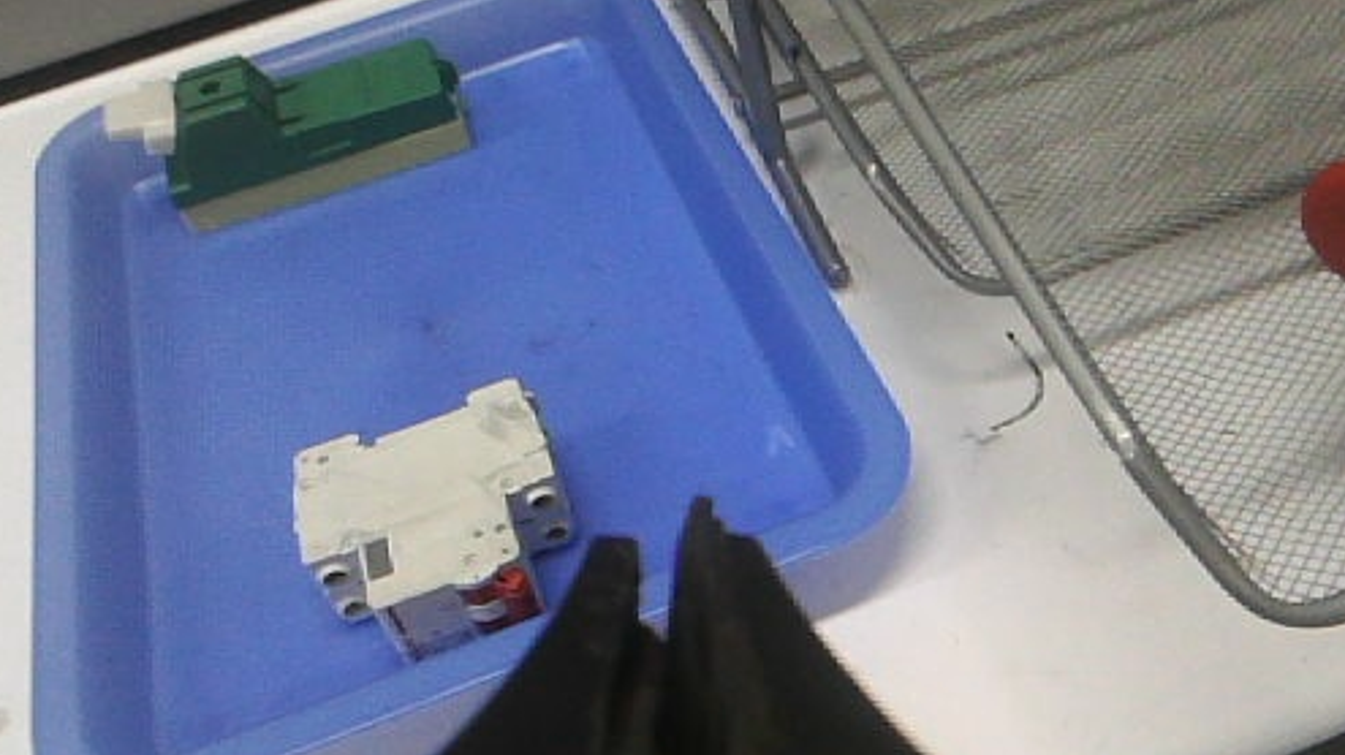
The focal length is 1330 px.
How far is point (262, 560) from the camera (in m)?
0.425
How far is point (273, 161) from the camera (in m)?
0.526
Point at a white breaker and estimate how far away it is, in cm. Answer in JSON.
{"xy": [425, 522], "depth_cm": 38.2}
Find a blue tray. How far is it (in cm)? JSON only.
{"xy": [601, 253], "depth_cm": 49.5}
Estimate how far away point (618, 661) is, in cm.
9.7
